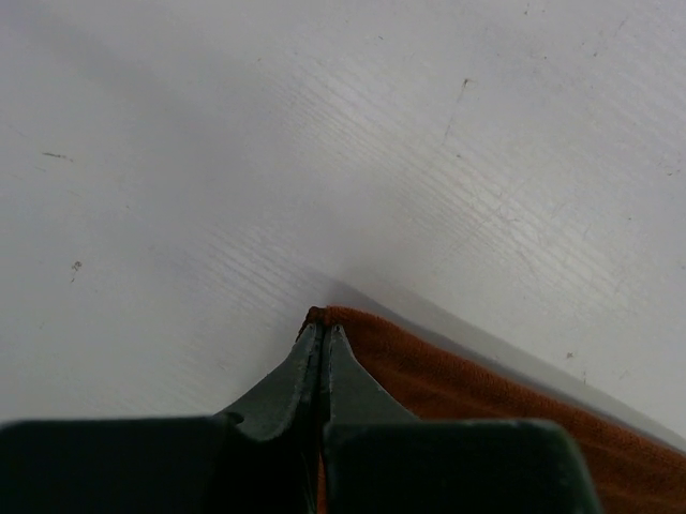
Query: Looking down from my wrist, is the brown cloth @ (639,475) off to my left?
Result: No
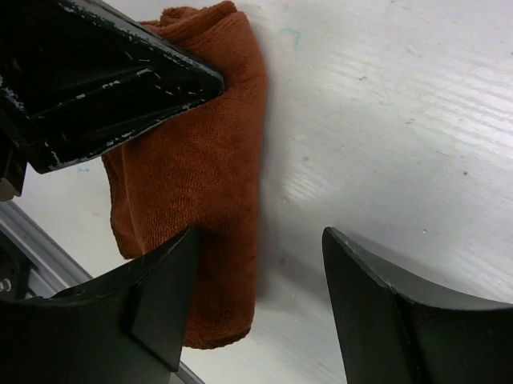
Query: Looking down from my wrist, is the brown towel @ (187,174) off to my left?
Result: Yes
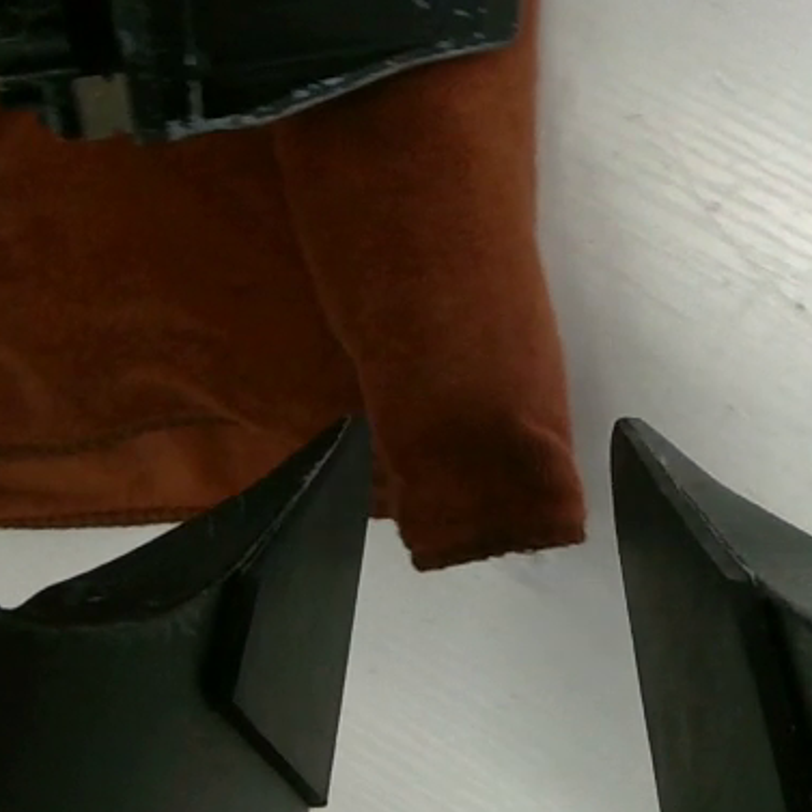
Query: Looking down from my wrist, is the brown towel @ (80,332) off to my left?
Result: Yes
